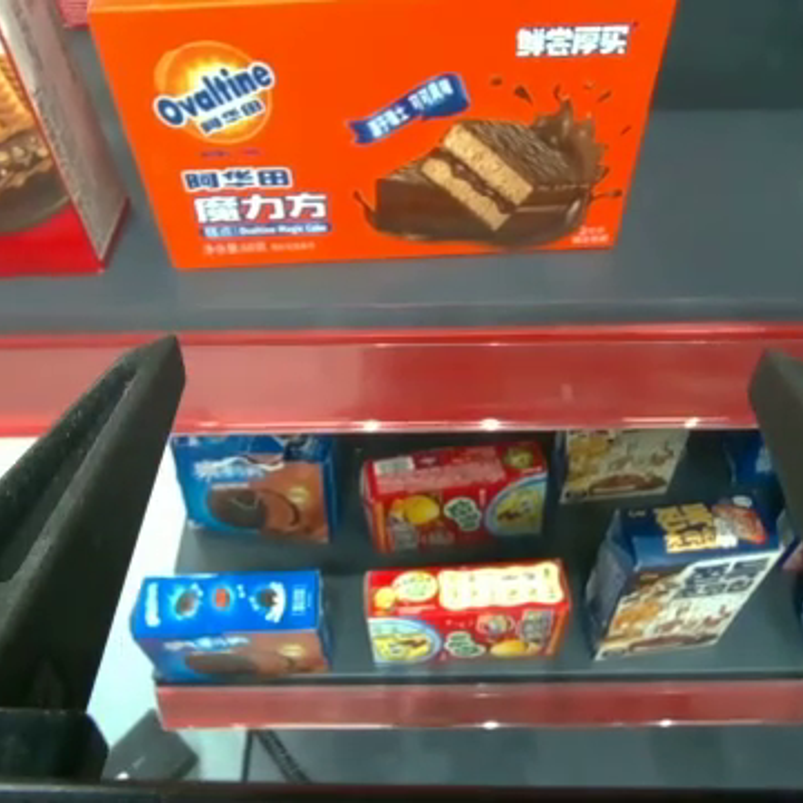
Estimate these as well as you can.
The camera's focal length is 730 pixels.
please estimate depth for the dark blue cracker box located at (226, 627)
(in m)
0.464 m.
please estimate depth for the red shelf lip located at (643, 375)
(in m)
0.243 m.
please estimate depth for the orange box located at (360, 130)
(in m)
0.223 m.
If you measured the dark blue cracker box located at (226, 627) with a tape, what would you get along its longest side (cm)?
12.3 cm.
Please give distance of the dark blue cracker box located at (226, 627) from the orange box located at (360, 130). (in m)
0.344 m.
